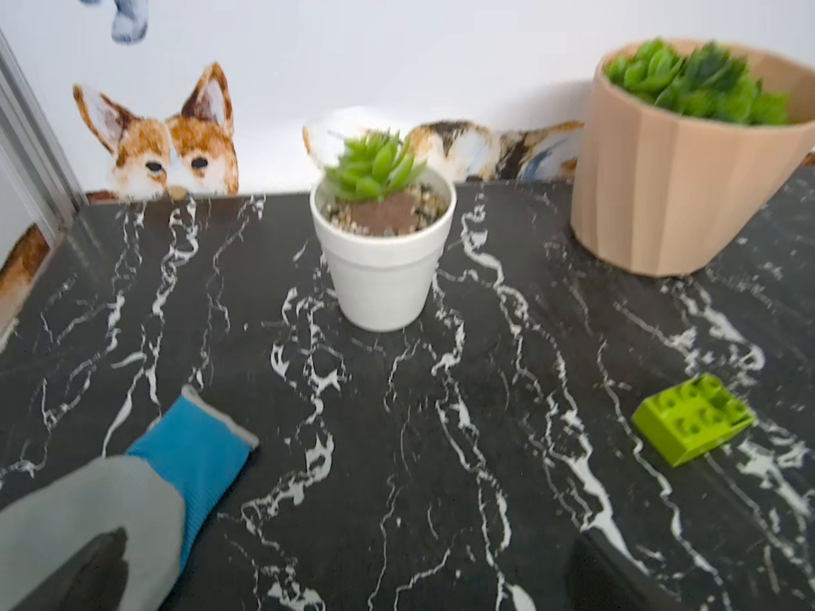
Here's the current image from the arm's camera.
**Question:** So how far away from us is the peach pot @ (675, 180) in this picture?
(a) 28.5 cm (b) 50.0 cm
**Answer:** a

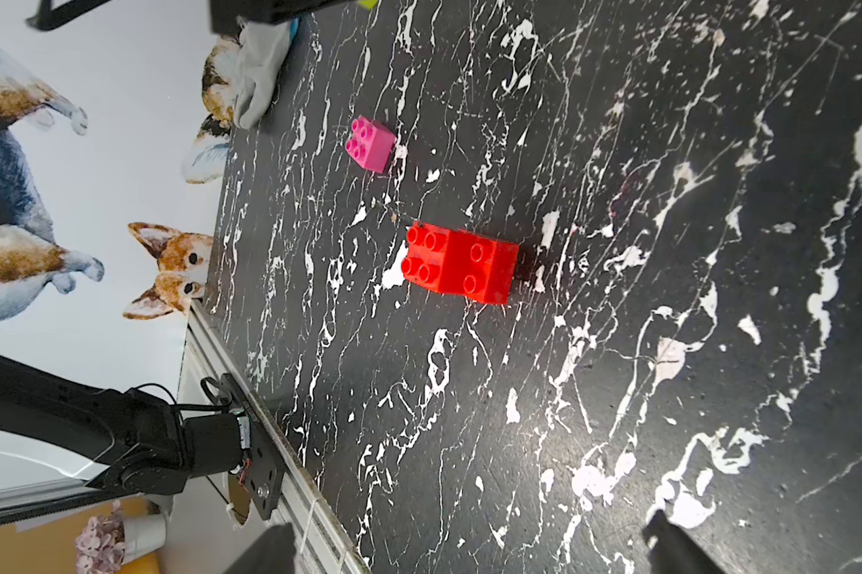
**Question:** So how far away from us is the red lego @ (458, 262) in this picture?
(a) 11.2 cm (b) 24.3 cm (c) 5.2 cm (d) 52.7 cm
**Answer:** b

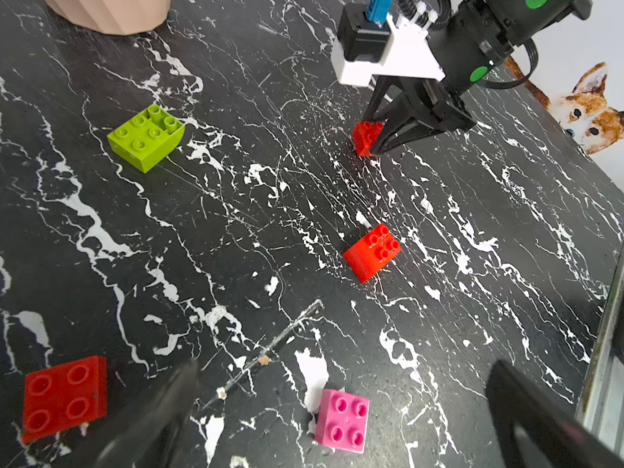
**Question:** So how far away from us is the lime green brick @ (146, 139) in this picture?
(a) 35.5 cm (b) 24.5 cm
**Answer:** b

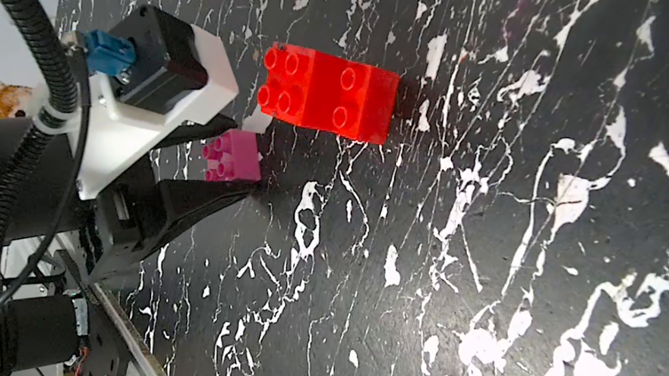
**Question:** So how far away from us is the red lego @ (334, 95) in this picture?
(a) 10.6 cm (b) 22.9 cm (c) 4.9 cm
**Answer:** b

